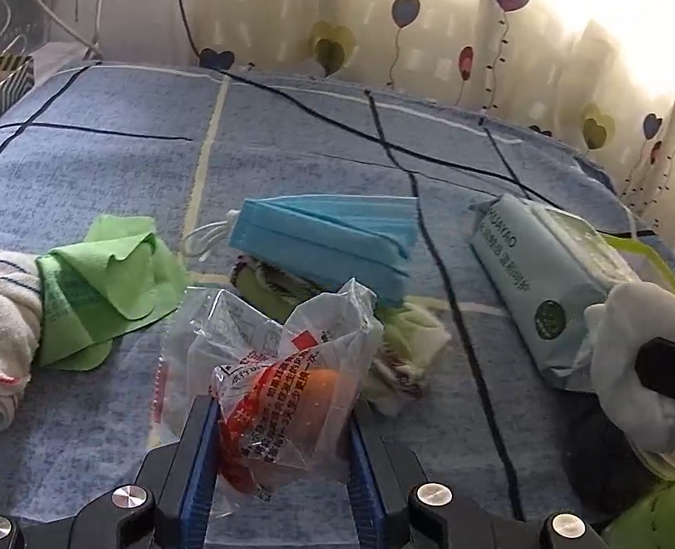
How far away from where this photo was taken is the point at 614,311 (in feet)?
0.487

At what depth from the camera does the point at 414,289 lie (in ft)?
0.944

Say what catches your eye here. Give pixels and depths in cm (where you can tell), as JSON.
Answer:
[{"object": "glove", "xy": [619, 341], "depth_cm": 14.6}, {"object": "black cable", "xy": [363, 134]}, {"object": "clear crinkled plastic bag", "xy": [279, 375]}, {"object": "green cloth", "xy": [102, 294], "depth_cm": 18.8}, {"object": "blue bedspread", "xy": [21, 213], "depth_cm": 23.3}]

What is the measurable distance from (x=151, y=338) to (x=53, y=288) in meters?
0.054

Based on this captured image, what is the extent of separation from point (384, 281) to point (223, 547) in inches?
5.10

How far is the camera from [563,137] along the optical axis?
0.663 meters

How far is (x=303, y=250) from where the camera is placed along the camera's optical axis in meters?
0.202

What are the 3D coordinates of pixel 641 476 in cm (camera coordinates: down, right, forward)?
(9.7, 15.8, 17.5)

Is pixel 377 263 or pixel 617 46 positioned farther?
pixel 617 46

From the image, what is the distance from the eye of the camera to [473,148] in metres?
0.512

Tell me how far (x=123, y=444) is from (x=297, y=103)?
0.391m

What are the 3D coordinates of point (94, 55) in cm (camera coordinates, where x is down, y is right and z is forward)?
(-29.3, -30.4, 48.0)

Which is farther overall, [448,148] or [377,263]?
[448,148]

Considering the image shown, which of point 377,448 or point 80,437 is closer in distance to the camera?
point 377,448

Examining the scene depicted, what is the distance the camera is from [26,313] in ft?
0.508

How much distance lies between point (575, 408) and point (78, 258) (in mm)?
293

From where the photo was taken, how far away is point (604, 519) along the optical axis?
0.196m

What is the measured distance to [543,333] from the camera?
0.858 feet
